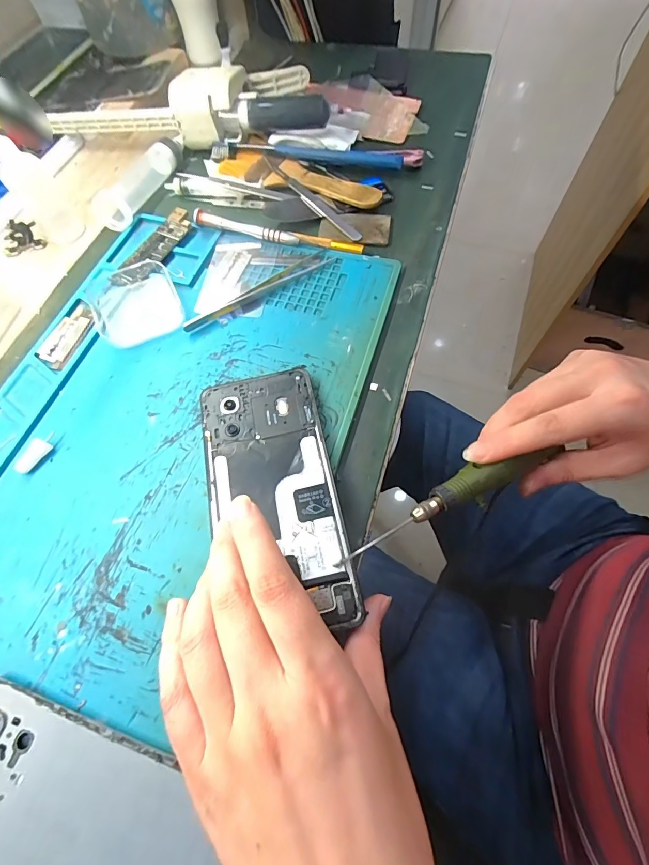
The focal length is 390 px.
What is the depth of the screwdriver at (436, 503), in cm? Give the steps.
Edges: (341, 558), (564, 449)
True size parallel to the image plane ≈ 14.6 cm
Size in the image = sqrt((564 - 341)^2 + (558 - 449)^2) = 248 px
Distance = focal length * true size / size in the image = 390 * 14.6 / 248 = 23.0 cm
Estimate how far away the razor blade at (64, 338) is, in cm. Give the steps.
Edges: (89, 317), (49, 367)
True size parallel to the image plane ≈ 4.9 cm
Size in the image = sqrt((89 - 49)^2 + (367 - 317)^2) = 64 px
Distance = focal length * true size / size in the image = 390 * 4.9 / 64 = 29.9 cm
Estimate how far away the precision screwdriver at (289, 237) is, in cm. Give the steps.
Edges: (193, 216), (362, 253)
True size parallel to the image plane ≈ 14.5 cm
Size in the image = sqrt((362 - 193)^2 + (253 - 216)^2) = 173 px
Distance = focal length * true size / size in the image = 390 * 14.5 / 173 = 32.7 cm
